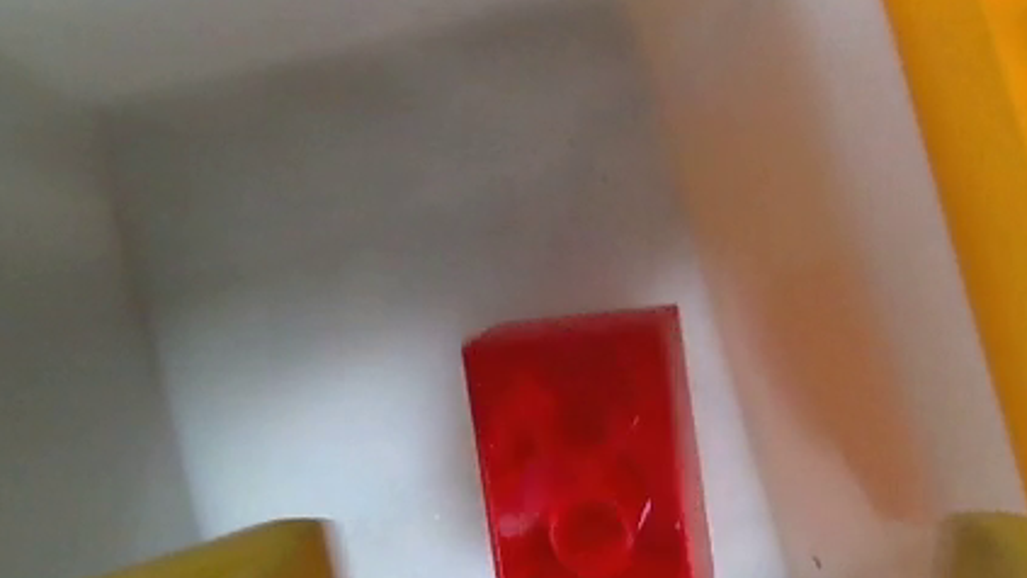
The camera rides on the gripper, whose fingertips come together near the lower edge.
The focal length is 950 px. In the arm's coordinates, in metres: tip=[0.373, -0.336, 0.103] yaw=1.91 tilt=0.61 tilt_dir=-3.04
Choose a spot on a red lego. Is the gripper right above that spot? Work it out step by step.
Red lego: at (583, 467)
Spot straight below the gripper: (605, 511)
Gap right in the image ~ -0.002 m
Gap up in the image ~ 0.005 m
Image right, in the arm's axes = (cos(yaw), sin(yaw)) = (cos(1.91), sin(1.91)) = (-0.333, 0.943)
Image up, in the arm's axes = (-sin(yaw), cos(yaw)) = (-0.943, -0.333)
Move = gap right * image right + gap up * image up = -0.002 * (-0.333, 0.943) + 0.005 * (-0.943, -0.333) = (-0.004, -0.004) m
Goal = tip + move = (0.373, -0.336) + (-0.004, -0.004) = (0.369, -0.340) m
Length of the move = sqrt((-0.004)**2 + (-0.004)**2) = 0.006 m
Lined up (within 0.02 m)? 0.006 < 0.02, so yes
